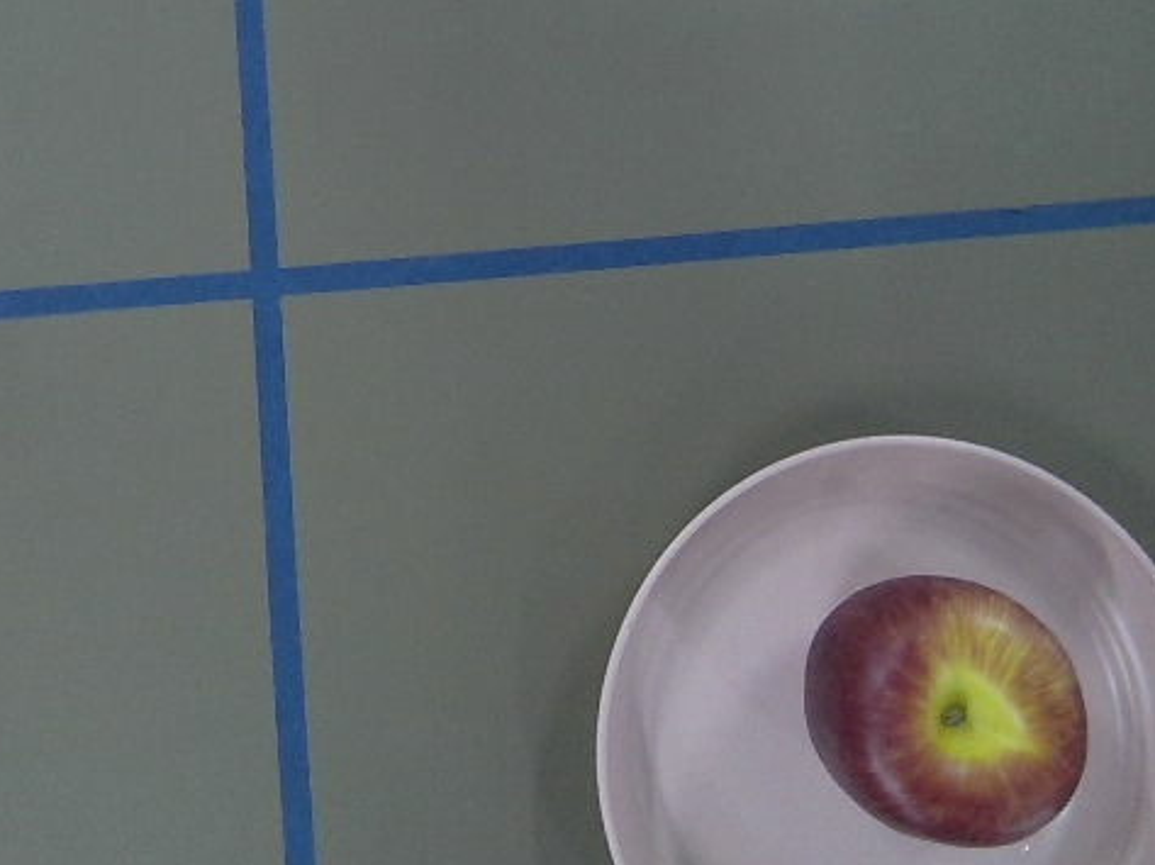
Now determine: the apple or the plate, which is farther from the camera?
The plate is farther.
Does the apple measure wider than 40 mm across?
Yes
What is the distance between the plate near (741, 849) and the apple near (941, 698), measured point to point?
Straight line: 100 mm.
